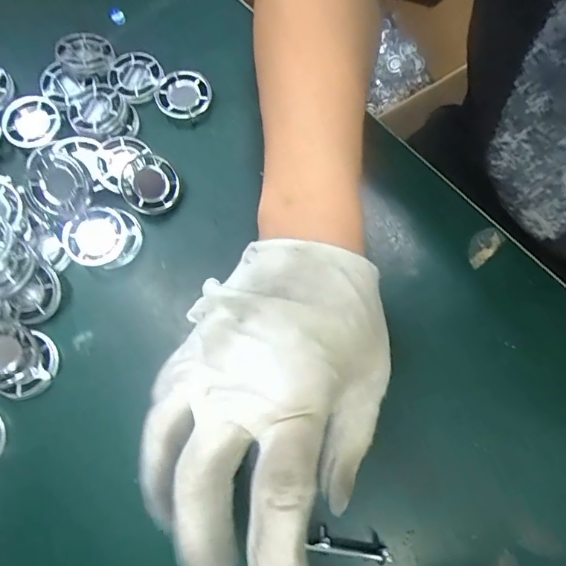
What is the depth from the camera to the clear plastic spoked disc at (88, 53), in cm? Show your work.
Opposite edges: (54, 55), (115, 55)
Actual size across the line of sight ≈ 4.3 cm
Size in the image = 115 - 54 = 61 px
Focal length ≈ 480 px
Depth = focal length · actual size / size in the image = 480 · 4.3 / 61 = 33.8 cm
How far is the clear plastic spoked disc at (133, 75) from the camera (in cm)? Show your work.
Opposite edges: (150, 55), (126, 100)
Actual size across the line of sight ≈ 3.7 cm
Size in the image = √((150 - 126)² + (100 - 55)²) = 51 px
Depth = focal length · actual size / size in the image = 480 · 3.7 / 51 = 34.8 cm
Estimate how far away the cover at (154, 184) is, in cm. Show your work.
Opposite edges: (150, 152), (150, 216)
Actual size across the line of sight ≈ 4.2 cm
Size in the image = 216 - 152 = 64 px
Depth = focal length · actual size / size in the image = 480 · 4.2 / 64 = 31.5 cm
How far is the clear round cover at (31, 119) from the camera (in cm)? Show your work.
Opposite edges: (1, 122), (61, 122)
Actual size across the line of sight ≈ 4.2 cm
Size in the image = 61 - 1 = 60 px
Depth = focal length · actual size / size in the image = 480 · 4.2 / 60 = 33.6 cm
